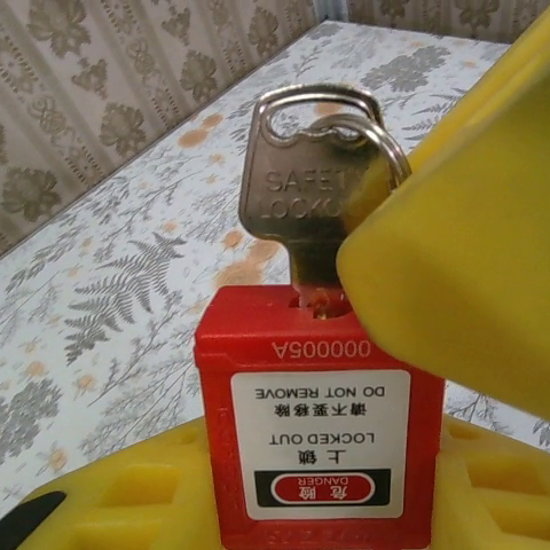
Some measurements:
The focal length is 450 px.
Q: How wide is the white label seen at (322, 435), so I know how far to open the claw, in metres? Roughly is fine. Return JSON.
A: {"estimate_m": 0.03}
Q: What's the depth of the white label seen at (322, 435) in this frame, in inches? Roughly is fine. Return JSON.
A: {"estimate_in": 3}
